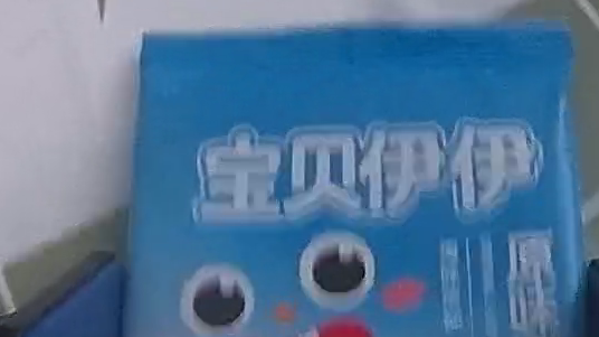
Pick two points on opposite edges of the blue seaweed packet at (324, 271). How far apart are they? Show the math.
Real span ≈ 7.8 cm
Endpoints: (128, 278), (581, 264)
Span in pixels = √((581 - 128)² + (278 - 264)²) = 453 px
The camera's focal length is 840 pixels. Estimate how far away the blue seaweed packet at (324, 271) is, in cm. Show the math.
Depth = focal length · real span / span in pixels = 840 · 7.8 / 453 = 14.5 cm
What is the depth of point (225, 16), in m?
0.19
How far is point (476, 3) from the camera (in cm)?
18.8
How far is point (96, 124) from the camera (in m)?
0.17
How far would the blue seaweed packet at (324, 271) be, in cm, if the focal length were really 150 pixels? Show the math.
Depth = focal length · real span / span in pixels = 150 · 7.8 / 453 = 2.6 cm
